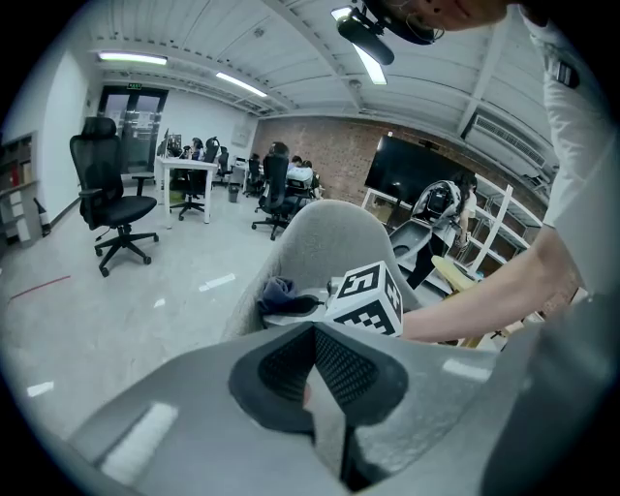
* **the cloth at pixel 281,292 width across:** 1.7 inches
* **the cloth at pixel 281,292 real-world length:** 2.4 inches
